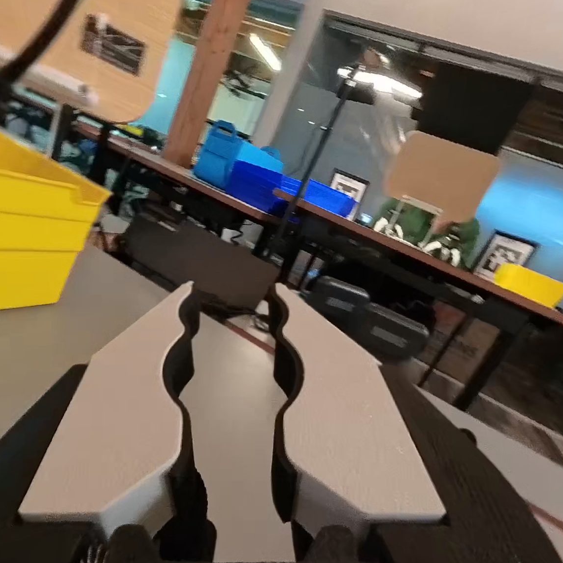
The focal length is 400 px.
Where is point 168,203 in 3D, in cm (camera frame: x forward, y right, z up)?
(268.8, -78.8, 52.0)

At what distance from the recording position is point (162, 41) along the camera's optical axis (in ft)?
1.651

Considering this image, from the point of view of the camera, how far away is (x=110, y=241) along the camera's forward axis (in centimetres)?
59.7

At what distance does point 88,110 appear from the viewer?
0.465 m

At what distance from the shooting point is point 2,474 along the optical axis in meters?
0.061

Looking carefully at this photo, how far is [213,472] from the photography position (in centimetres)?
21.5

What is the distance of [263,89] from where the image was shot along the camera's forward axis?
4.286 metres

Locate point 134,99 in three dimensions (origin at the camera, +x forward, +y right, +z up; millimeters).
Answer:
(492, -185, 220)

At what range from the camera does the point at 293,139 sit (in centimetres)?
410.2

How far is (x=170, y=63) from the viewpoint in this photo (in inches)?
184.46

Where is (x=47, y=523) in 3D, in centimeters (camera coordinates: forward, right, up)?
(5.5, -3.7, -3.8)

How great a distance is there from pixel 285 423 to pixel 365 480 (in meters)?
0.018

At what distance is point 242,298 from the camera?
0.547 m

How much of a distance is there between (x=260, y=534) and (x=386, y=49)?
434.1cm

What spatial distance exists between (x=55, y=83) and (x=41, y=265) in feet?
0.874
